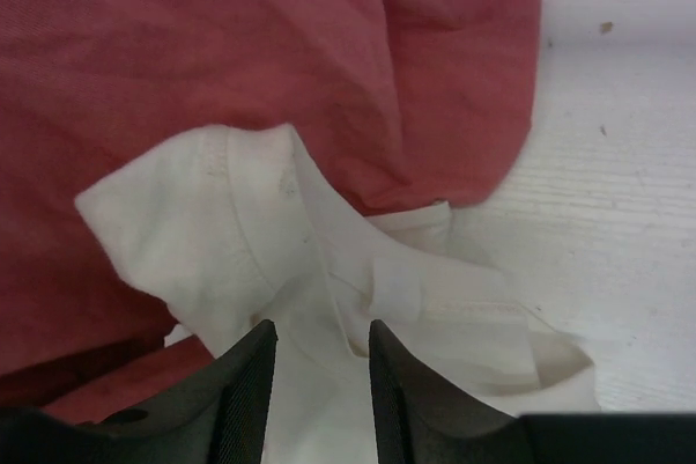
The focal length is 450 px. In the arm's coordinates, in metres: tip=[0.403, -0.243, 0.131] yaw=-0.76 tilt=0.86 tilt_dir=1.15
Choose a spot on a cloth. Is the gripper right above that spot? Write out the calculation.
Cloth: pixel (224, 223)
Spot straight below the gripper: (349, 338)
Error right in the picture ≈ -0.029 m
Error up in the picture ≈ 0.042 m
Picture right, in the arm's axes = (cos(yaw), sin(yaw)) = (cos(-0.76), sin(-0.76)) = (0.725, -0.689)
Picture up, in the arm's axes = (-sin(yaw), cos(yaw)) = (0.689, 0.725)
Move = error right × picture right + error up × picture up = -0.029 × (0.725, -0.689) + 0.042 × (0.689, 0.725) = (0.008, 0.050) m
New position = tip + move = (0.403, -0.243) + (0.008, 0.050) = (0.411, -0.193) m
Length of the move = √(0.008² + 0.050²) = 0.051 m
Lined up (within 0.02 m)? 0.051 ≥ 0.02, so no
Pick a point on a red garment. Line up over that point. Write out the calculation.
Red garment: pixel (94, 96)
Spot straight below the gripper: (349, 338)
Error right in the picture ≈ -0.052 m
Error up in the picture ≈ 0.076 m
Picture right, in the arm's axes = (cos(yaw), sin(yaw)) = (cos(-0.76), sin(-0.76)) = (0.725, -0.689)
Picture up, in the arm's axes = (-sin(yaw), cos(yaw)) = (0.689, 0.725)
Move = error right × picture right + error up × picture up = -0.052 × (0.725, -0.689) + 0.076 × (0.689, 0.725) = (0.015, 0.091) m
New position = tip + move = (0.403, -0.243) + (0.015, 0.091) = (0.418, -0.152) m
Length of the move = √(0.015² + 0.091²) = 0.092 m
Lined up before moving (within 0.02 m)? 0.092 ≥ 0.02, so no
